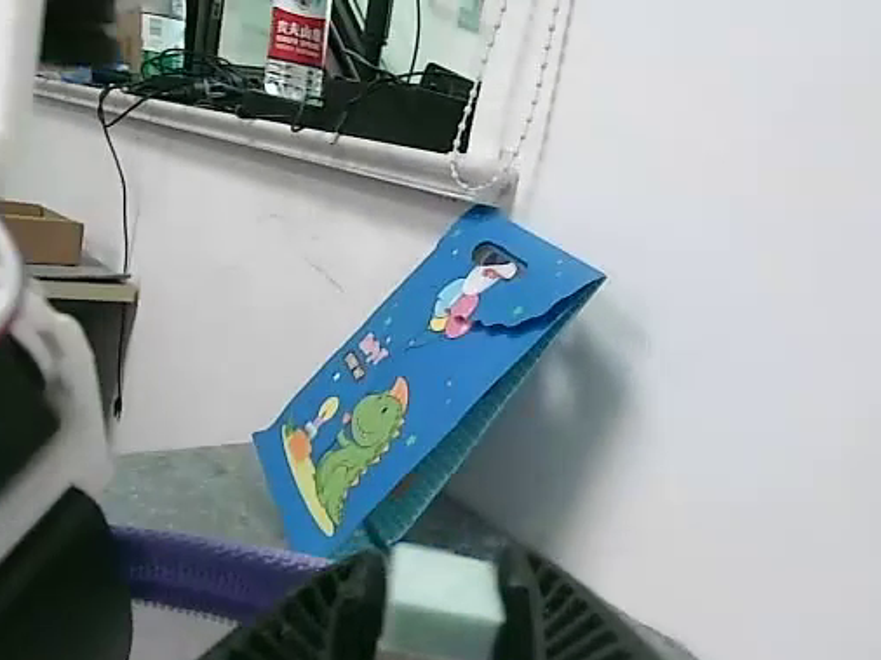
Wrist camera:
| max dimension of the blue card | 10.0 inches |
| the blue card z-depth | 19.3 inches |
